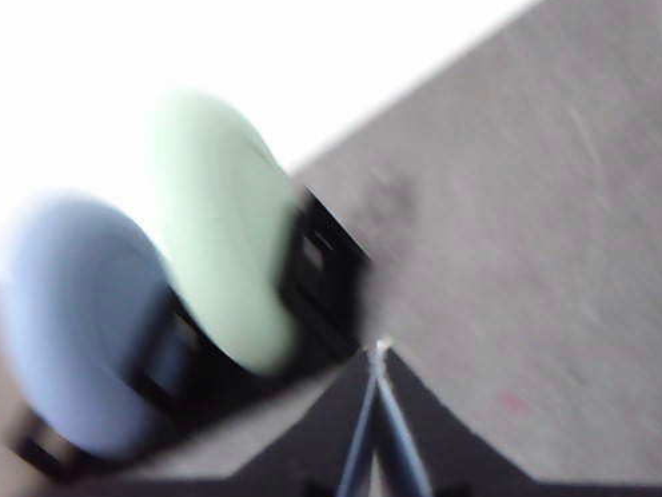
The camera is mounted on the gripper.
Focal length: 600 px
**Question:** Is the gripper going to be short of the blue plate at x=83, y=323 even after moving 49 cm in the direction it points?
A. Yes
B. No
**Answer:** B.

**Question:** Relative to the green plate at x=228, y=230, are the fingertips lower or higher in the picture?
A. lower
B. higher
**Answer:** A.

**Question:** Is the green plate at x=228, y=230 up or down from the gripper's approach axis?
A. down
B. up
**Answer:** A.

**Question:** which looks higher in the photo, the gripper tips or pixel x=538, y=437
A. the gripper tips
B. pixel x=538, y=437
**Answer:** A.

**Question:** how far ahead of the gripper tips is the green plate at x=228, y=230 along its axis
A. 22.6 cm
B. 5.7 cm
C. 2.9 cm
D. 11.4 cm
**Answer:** A.

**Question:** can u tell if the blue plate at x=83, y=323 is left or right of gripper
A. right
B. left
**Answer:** B.

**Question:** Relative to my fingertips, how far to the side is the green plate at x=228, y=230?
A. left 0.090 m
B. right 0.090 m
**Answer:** A.

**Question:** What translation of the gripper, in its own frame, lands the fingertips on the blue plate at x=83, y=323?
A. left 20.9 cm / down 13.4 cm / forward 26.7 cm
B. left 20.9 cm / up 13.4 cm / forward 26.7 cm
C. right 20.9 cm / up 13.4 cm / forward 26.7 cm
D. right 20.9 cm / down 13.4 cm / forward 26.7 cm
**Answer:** A.

